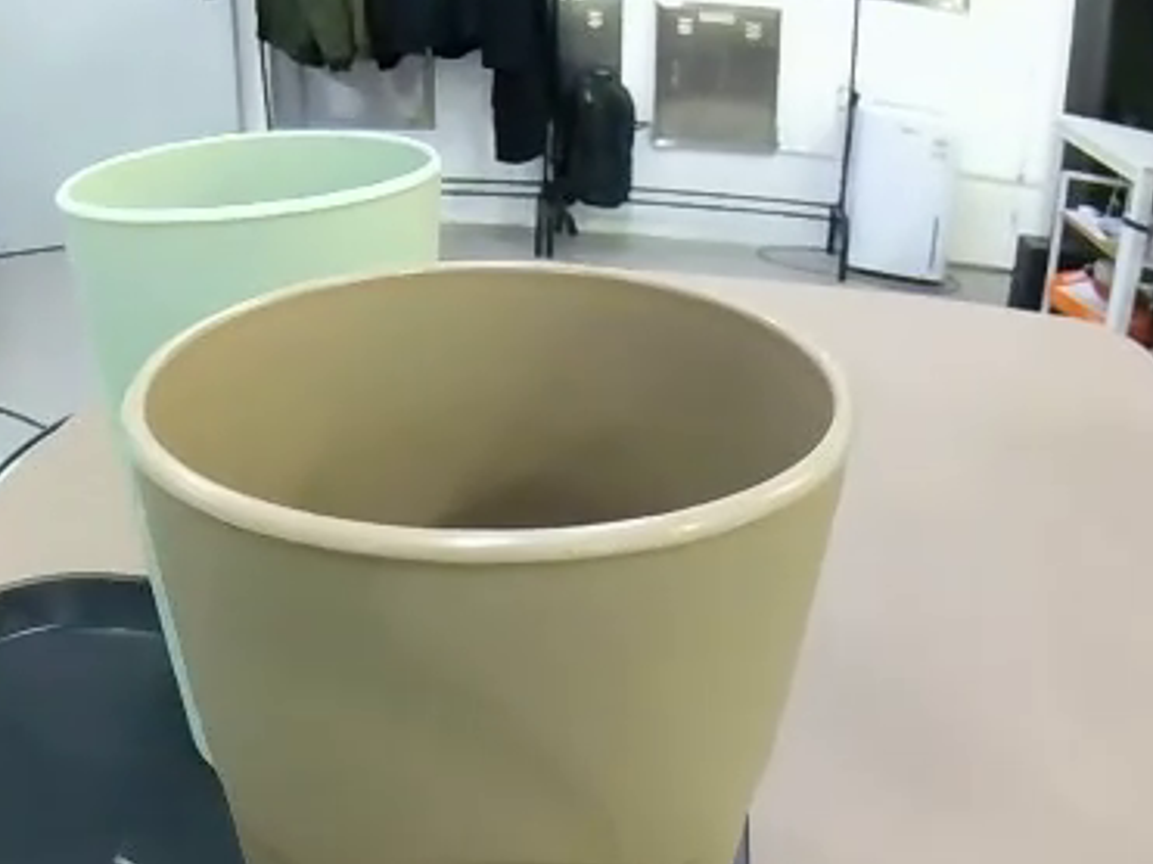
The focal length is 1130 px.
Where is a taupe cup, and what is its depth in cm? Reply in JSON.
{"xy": [483, 750], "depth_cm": 10.8}
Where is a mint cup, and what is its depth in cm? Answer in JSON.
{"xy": [253, 225], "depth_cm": 20.1}
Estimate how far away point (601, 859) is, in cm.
12.2
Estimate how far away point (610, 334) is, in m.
0.162
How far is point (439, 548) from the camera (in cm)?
9.5
